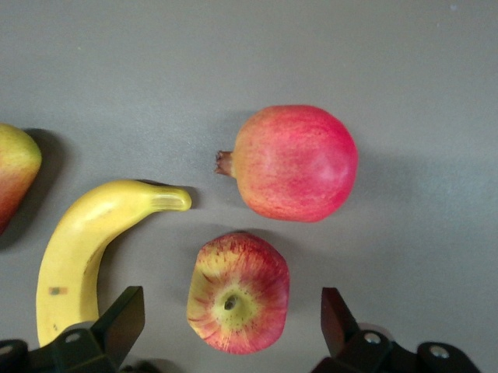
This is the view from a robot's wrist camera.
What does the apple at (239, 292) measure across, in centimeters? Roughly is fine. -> 6 centimeters
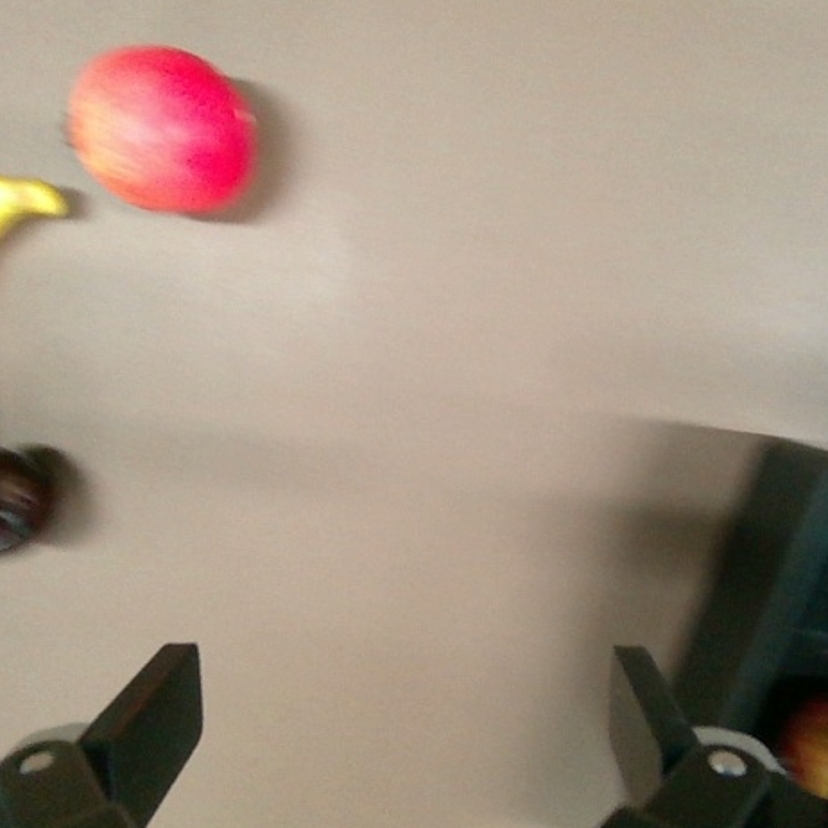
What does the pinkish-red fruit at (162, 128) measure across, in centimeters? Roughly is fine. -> 8 centimeters
